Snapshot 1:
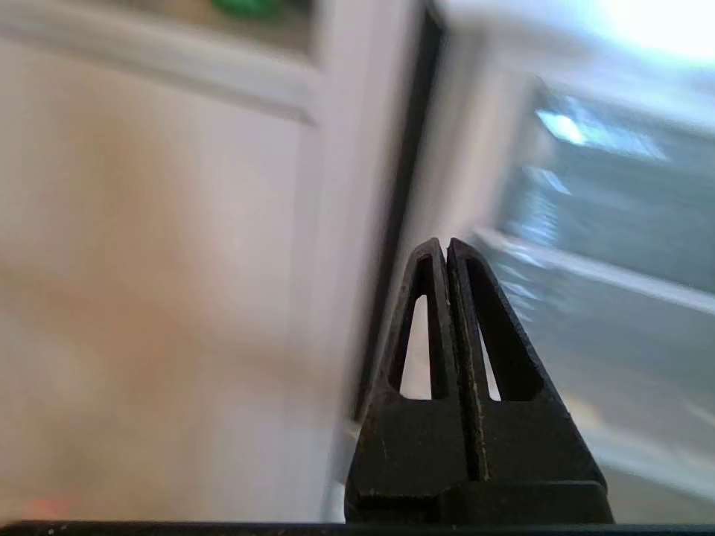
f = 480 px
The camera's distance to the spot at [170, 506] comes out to 35 in.
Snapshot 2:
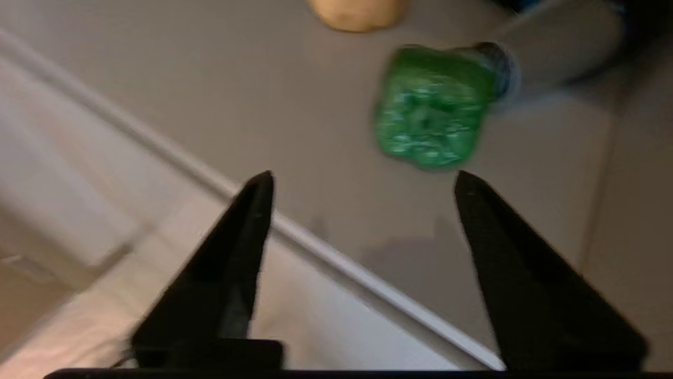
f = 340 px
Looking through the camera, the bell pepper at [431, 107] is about 9 in away.
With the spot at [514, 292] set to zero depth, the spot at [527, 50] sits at 7 in.
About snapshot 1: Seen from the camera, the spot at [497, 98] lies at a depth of 14 in.
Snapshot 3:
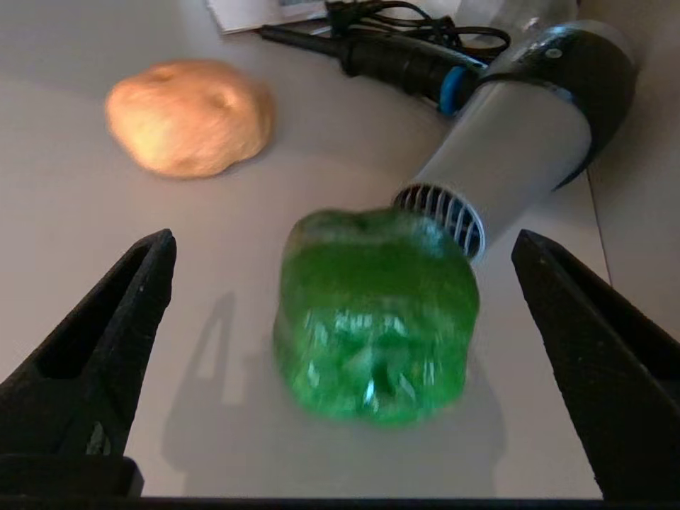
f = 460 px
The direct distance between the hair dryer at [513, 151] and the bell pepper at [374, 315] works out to 5 in.
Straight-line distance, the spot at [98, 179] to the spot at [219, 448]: 7 in.
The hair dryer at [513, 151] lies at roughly 9 in from the camera.
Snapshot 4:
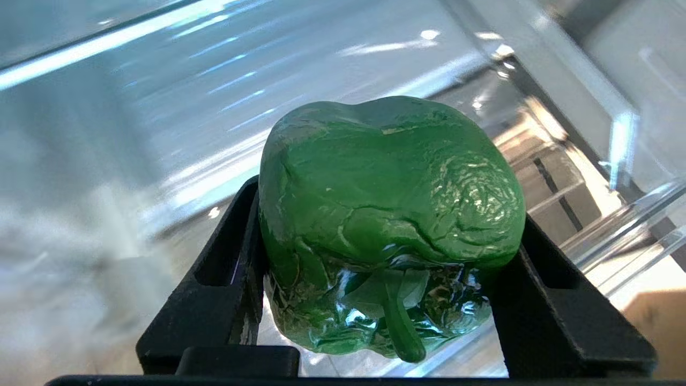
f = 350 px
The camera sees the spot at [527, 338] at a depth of 3 in.
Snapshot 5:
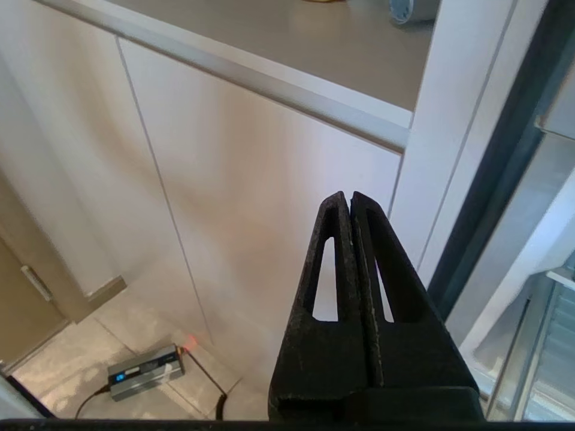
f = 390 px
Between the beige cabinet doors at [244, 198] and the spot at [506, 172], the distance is 14 in.
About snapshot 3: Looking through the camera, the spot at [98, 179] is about 10 in away.
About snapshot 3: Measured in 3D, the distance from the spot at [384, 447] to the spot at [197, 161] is 7 in.
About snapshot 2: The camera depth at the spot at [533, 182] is 9 in.
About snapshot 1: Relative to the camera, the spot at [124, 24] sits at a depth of 17 in.
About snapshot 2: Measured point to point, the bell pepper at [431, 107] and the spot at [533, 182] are 4 in apart.
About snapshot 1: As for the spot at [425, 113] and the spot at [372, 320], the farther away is the spot at [372, 320].
